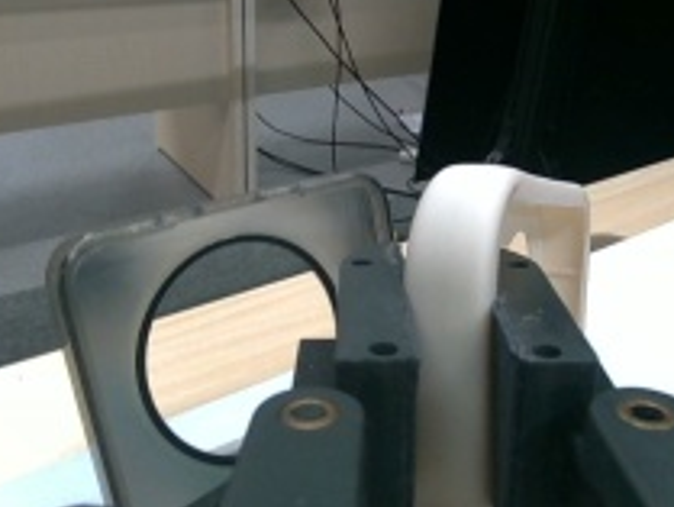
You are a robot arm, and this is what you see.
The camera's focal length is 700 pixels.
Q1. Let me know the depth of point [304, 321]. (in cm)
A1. 41

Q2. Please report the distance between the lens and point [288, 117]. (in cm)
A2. 239

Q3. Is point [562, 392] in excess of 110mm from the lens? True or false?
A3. False

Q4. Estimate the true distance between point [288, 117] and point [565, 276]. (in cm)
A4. 227

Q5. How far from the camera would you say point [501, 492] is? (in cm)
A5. 8

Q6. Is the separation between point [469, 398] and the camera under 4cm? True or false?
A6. False

